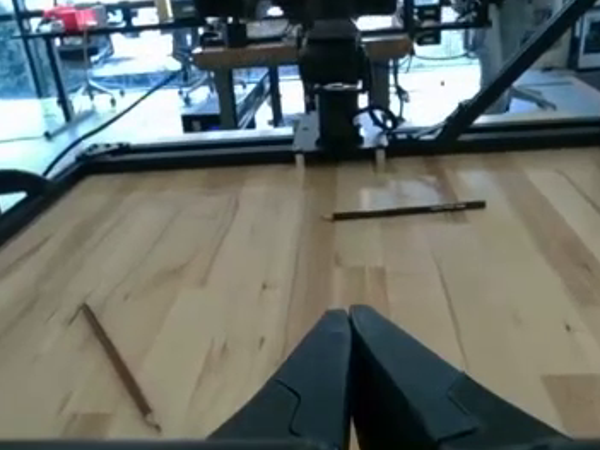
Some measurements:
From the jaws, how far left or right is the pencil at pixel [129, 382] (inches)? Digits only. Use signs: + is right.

-4.8

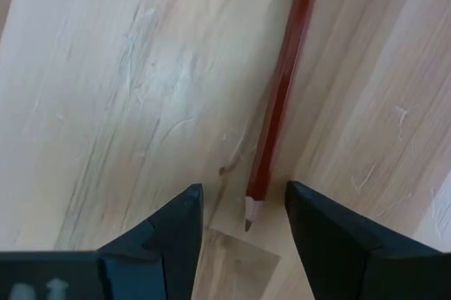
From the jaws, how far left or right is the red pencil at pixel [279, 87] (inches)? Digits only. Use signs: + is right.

0.4

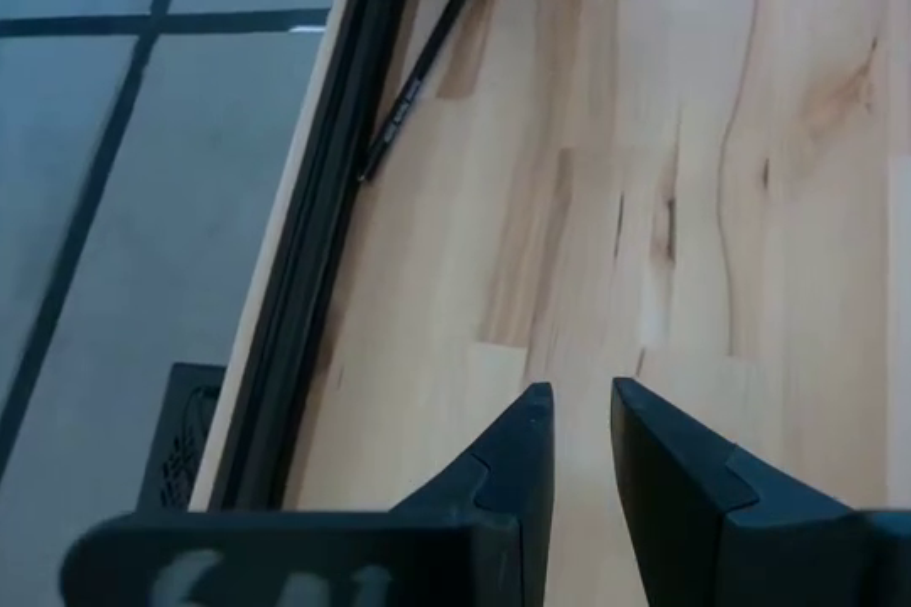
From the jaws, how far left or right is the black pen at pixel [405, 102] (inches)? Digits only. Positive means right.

-2.7

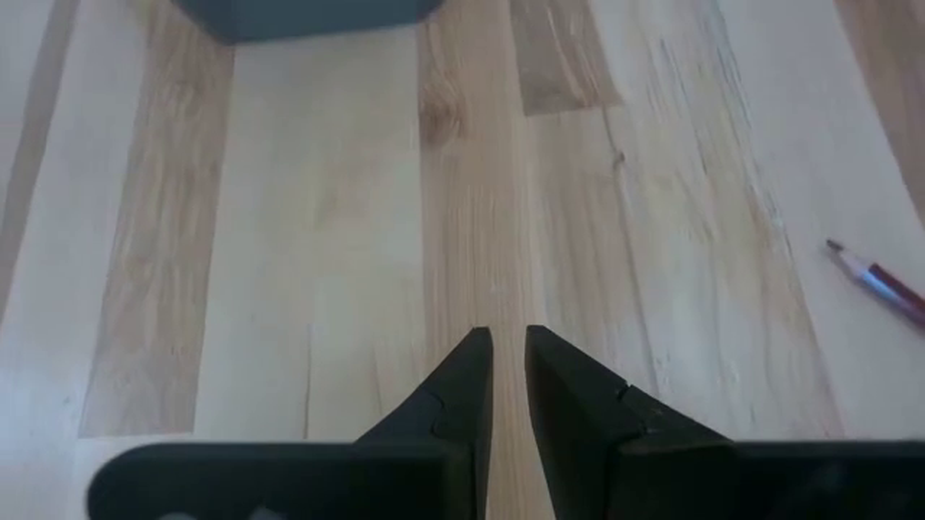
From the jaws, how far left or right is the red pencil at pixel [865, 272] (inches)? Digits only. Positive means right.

5.0

